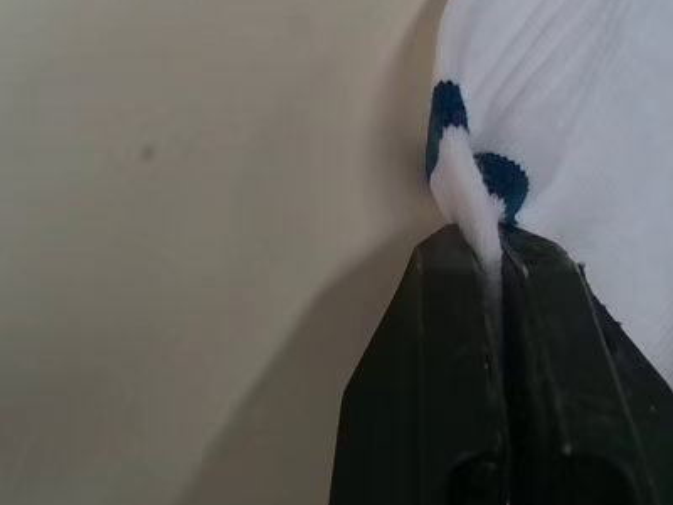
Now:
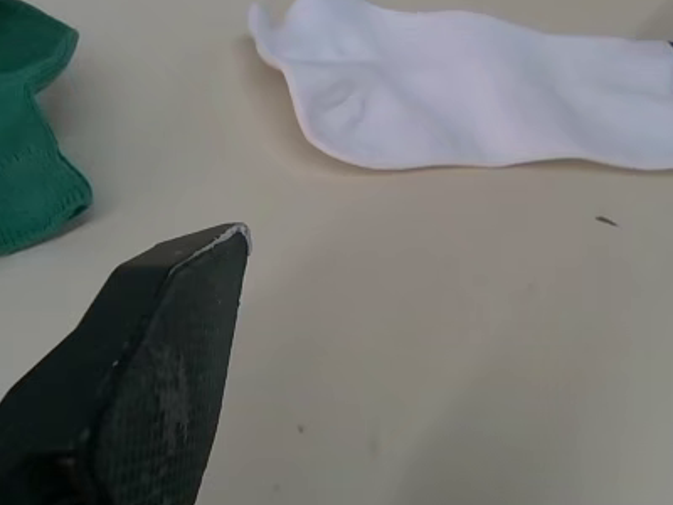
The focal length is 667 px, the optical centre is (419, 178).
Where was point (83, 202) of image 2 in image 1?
out of view
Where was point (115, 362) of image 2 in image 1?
on the gripper
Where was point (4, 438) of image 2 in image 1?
on the gripper
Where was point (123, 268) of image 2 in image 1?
on the gripper
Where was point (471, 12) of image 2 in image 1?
out of view
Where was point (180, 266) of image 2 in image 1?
on the gripper
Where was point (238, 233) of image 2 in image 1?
on the gripper
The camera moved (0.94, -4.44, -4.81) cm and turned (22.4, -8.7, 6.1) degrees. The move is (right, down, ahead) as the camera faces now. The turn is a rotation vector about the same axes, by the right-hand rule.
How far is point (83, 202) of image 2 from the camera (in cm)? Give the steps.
In image 1: out of view, so can't triangulate
Depth ≈ 17.2 cm
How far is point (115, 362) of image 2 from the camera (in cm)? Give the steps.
In image 1: it moves with the camera, so can't triangulate
Depth ≈ 6.0 cm
